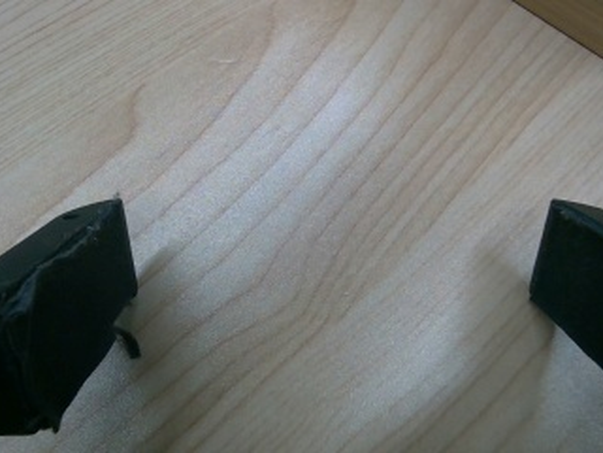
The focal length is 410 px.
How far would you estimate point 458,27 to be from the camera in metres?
0.13

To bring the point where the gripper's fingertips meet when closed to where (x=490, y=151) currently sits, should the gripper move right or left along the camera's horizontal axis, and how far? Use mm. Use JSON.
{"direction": "right", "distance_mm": 41}

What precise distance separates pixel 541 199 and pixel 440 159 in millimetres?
27

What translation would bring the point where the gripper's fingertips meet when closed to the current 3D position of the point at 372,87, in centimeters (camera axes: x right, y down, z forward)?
(1.0, -4.2, 0.6)

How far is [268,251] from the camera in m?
0.10

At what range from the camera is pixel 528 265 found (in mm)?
97

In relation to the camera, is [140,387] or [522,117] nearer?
[140,387]

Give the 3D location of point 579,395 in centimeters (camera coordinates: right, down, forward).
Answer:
(5.9, 3.6, 8.6)

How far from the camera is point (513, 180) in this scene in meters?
0.11

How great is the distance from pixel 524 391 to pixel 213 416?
0.07 meters

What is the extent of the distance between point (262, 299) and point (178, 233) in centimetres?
2.7

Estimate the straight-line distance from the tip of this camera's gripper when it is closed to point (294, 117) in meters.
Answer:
0.03

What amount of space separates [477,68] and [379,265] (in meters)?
0.07

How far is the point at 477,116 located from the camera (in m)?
0.11

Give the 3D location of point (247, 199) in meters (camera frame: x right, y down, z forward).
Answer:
(-0.014, -0.007, 0.104)

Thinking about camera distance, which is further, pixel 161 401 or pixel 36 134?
pixel 36 134

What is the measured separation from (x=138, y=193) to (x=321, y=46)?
6.9 centimetres

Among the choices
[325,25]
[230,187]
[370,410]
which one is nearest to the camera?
[370,410]

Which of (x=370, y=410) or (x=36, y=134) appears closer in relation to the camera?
(x=370, y=410)

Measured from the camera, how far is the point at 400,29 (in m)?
0.13

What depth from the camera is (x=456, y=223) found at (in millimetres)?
101

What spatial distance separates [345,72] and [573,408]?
10.0cm

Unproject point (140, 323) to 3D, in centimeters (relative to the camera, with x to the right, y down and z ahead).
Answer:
(-3.6, 2.2, 9.2)

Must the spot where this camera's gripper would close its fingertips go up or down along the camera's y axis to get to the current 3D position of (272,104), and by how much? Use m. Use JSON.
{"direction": "up", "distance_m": 0.036}

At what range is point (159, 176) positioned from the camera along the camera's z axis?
106mm

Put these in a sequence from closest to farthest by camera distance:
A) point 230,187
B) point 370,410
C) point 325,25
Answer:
point 370,410, point 230,187, point 325,25

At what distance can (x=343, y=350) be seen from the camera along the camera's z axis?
9.0cm
